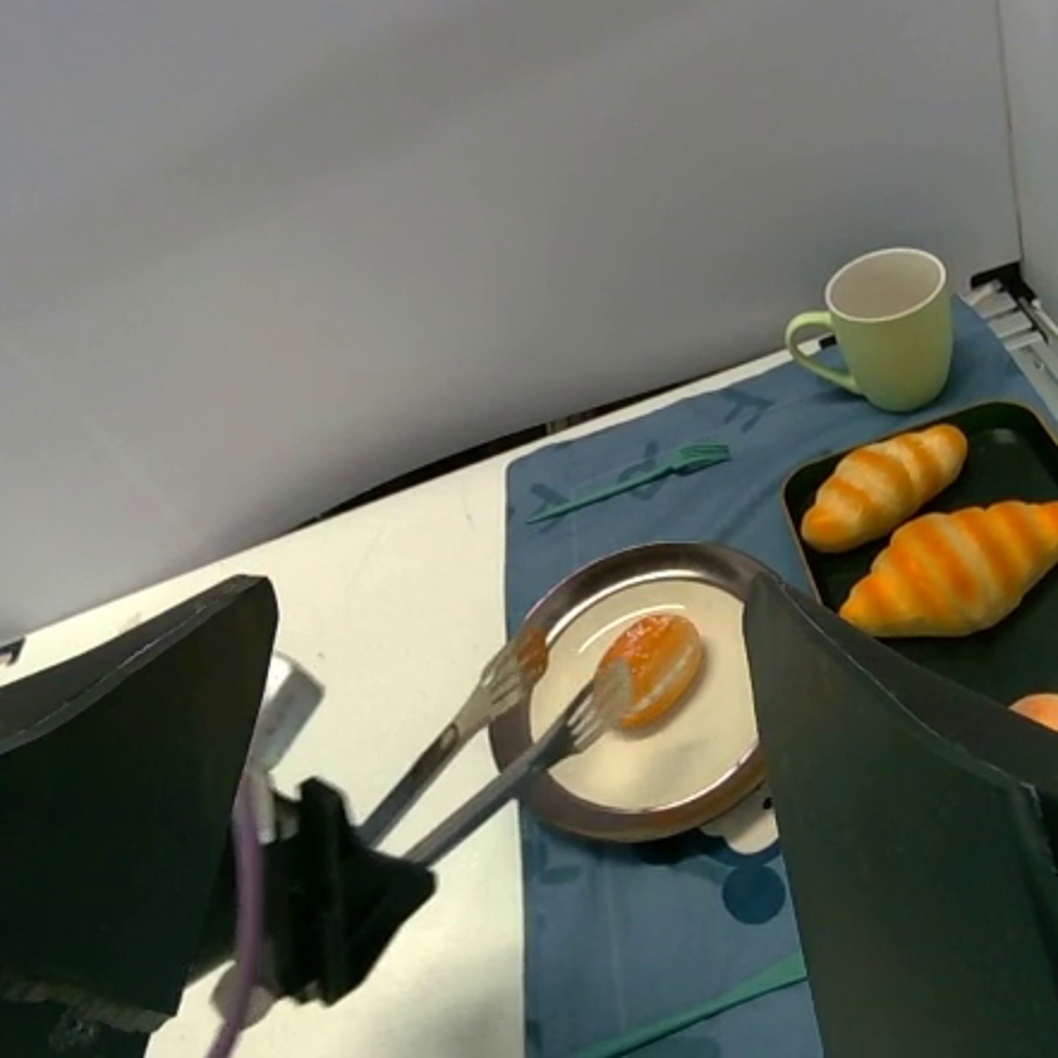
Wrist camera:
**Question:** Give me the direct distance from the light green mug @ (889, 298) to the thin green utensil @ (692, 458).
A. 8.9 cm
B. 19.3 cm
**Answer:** B.

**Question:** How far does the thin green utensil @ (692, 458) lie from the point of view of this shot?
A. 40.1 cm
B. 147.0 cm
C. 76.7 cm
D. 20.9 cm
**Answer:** C.

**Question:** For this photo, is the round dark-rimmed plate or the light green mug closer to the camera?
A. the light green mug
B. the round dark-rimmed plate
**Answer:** B.

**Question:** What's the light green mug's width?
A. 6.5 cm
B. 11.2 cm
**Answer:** B.

